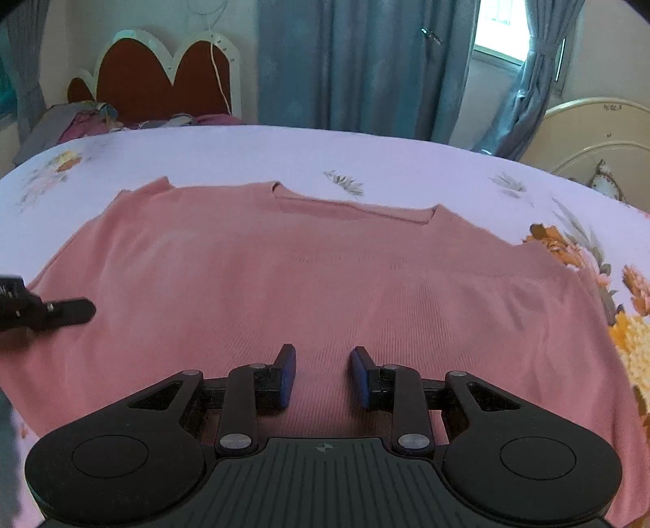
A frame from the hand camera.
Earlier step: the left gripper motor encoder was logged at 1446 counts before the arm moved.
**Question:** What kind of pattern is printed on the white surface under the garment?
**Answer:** It has a print of flowers and leaves.

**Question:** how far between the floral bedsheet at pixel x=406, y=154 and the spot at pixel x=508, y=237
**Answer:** Around 18.9 cm.

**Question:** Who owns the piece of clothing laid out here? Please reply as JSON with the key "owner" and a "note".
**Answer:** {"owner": null, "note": "The photo can't show who owns the clothing."}

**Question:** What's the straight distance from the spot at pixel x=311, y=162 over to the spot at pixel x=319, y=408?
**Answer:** Around 31.2 cm.

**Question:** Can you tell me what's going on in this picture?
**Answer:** A pink top is spread out on a white flowered sheet in a room with blue-grey curtains, with black robot grippers reaching in from the bottom and left.

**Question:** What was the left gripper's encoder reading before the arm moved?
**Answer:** It was logged at 1446 counts.

